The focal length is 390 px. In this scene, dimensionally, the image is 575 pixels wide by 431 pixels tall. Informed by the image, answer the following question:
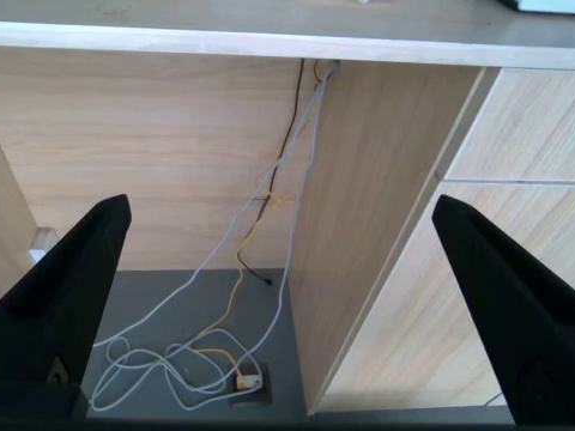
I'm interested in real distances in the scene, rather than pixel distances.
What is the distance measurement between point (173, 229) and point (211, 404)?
1.612 feet

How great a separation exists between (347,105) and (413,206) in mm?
299

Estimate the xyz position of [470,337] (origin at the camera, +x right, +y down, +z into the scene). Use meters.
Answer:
(0.314, 0.211, 0.723)

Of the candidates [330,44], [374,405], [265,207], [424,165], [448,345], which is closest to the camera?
[330,44]

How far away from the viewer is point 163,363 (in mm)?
1090

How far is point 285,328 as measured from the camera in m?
1.202

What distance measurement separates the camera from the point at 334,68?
0.811 metres

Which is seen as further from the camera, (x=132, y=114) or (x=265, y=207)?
(x=265, y=207)

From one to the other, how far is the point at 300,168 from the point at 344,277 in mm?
368

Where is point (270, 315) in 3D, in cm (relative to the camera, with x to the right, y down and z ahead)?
(-5.3, 30.5, 122.1)

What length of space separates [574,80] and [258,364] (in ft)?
3.212

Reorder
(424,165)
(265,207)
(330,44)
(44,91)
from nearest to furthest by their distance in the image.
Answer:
(330,44), (424,165), (44,91), (265,207)

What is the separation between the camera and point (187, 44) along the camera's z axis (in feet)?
0.995

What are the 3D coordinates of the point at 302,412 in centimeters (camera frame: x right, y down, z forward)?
(3.9, 52.2, 106.8)

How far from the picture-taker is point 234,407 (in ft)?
3.444

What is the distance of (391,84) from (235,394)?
0.867 metres

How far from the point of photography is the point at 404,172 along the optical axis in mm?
536

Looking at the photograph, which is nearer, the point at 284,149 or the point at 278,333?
the point at 284,149

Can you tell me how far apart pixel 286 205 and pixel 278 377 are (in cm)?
47.7

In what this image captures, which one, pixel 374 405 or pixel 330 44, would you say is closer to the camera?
pixel 330 44

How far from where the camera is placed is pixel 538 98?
38.3 cm

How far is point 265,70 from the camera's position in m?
0.864

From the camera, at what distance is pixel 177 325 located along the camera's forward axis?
1169mm
